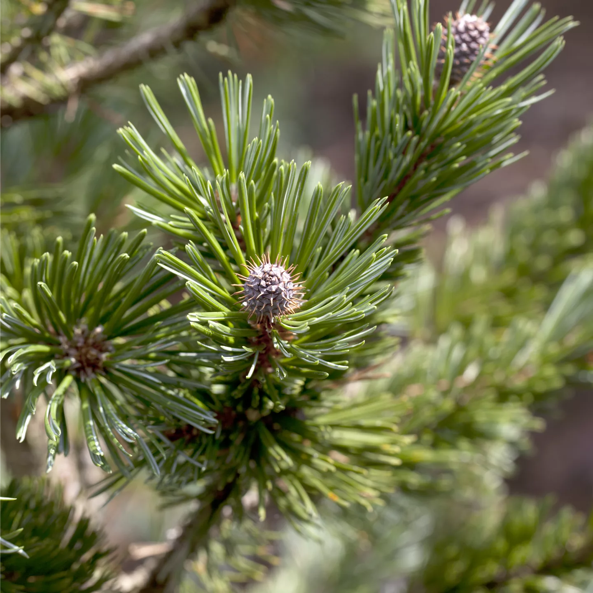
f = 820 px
- true distance the young purple pine cone at x=270, y=289 to the spiky immature cone at x=463, y=44: 0.11 meters
- width of the young purple pine cone at x=270, y=289: 0.02 meters
- length estimate for the spiky immature cone at x=463, y=44: 0.02 meters
